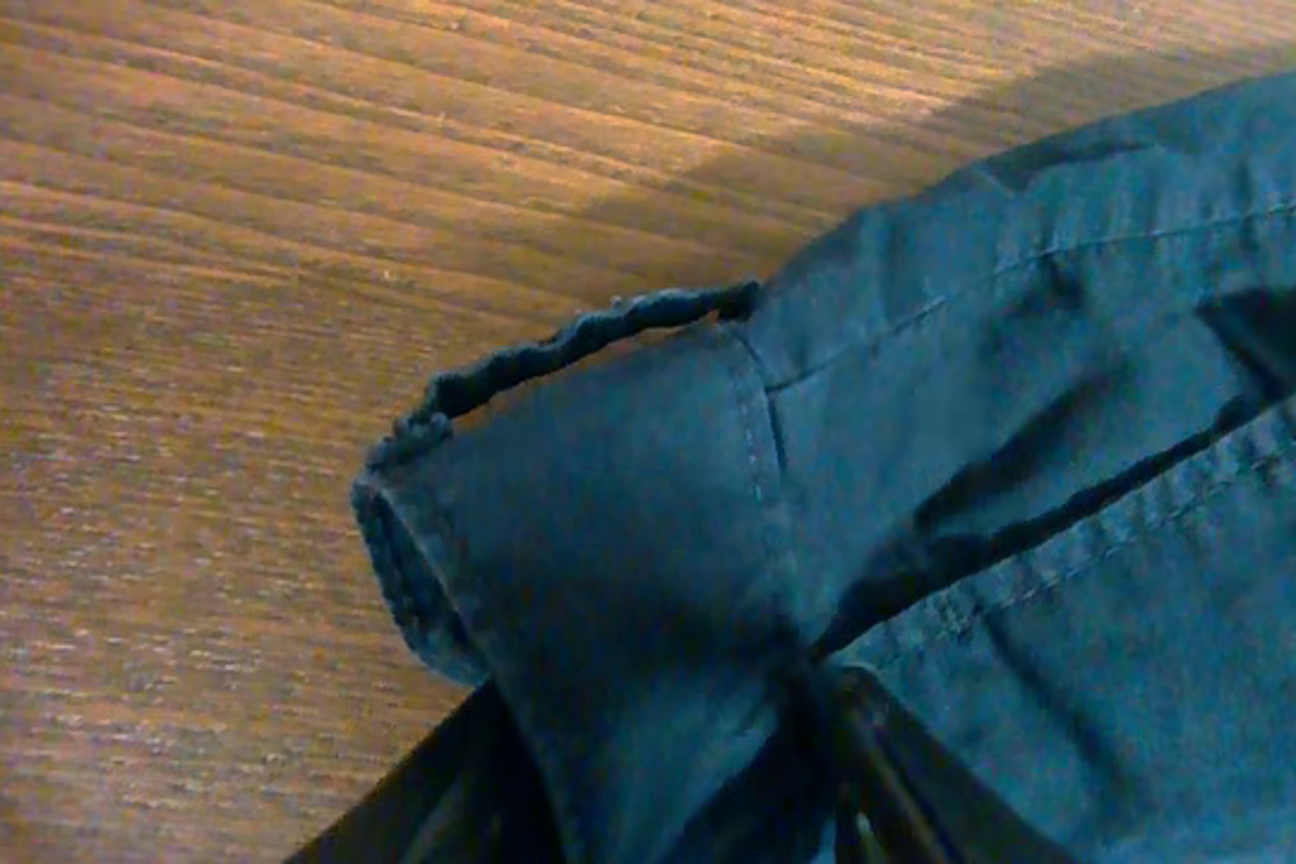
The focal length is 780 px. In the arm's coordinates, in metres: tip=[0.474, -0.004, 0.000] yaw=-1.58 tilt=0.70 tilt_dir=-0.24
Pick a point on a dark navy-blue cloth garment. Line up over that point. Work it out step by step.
Dark navy-blue cloth garment: at (1023, 466)
Where the gripper would land: (679, 709)
Error right in the image ≈ 0.047 m
Error up in the image ≈ 0.031 m
Image right, in the arm's axes = (cos(yaw), sin(yaw)) = (cos(-1.58), sin(-1.58)) = (-0.009, -1.000)
Image up, in the arm's axes = (-sin(yaw), cos(yaw)) = (1.000, -0.009)
Move = error right × image right + error up × image up = 0.047 × (-0.009, -1.000) + 0.031 × (1.000, -0.009) = (0.031, -0.047) m
Target = tip + move = (0.474, -0.004) + (0.031, -0.047) = (0.505, -0.051) m
Length of the move = √(0.031² + (-0.047)²) = 0.056 m
Lined up before the move (within 0.02 m)? 0.056 ≥ 0.02, so no
